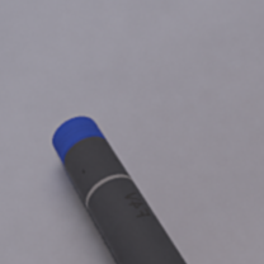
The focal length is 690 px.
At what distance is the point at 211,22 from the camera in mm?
301

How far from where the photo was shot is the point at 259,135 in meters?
0.25

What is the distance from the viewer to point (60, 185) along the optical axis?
0.23 metres

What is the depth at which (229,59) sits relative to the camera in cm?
28.2

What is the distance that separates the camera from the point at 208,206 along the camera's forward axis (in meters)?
0.23

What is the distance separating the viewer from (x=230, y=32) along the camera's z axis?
11.64 inches

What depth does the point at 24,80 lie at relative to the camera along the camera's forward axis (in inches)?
10.82
